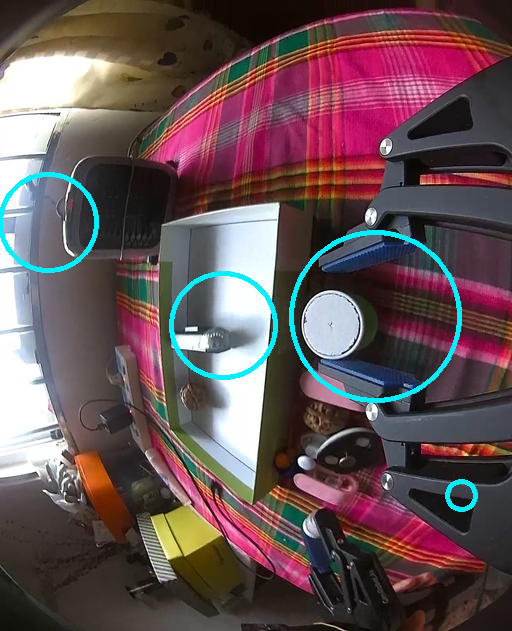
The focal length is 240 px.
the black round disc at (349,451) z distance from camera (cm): 12.7
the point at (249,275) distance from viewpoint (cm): 18.8
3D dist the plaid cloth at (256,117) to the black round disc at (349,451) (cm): 26.8
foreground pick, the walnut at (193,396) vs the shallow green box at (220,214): shallow green box
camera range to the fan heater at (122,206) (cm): 20.3
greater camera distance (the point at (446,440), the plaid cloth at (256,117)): plaid cloth at (256,117)
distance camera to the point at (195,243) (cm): 23.1
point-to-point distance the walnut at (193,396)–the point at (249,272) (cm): 14.4
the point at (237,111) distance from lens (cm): 17.6
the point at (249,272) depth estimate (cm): 18.8
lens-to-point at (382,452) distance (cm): 13.0
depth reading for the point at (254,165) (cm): 17.1
